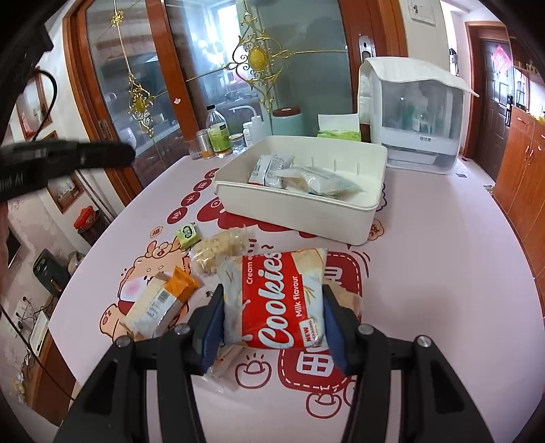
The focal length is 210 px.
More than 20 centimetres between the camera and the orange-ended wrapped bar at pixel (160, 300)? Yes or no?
yes

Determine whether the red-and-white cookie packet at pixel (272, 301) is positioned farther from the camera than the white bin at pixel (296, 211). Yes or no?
no

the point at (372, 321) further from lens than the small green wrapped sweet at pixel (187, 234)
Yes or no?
no

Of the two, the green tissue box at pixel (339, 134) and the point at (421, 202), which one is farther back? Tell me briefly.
the green tissue box at pixel (339, 134)

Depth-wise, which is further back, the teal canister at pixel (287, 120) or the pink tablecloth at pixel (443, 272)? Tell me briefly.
The teal canister.

